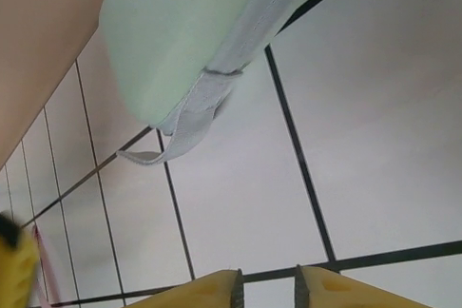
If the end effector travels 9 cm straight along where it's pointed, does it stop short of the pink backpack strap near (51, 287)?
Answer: Yes
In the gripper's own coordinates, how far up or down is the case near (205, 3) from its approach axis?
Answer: The gripper's vertical error to the case near (205, 3), expressed in its own frame, is 6.0 cm up.
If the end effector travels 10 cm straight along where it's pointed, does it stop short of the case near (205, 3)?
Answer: No
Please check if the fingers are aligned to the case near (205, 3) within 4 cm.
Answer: No
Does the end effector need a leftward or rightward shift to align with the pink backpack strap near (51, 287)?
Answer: Hmm, left.
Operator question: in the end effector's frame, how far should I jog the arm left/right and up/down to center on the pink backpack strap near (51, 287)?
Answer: Move 23.1 cm to the left and 24.3 cm down.
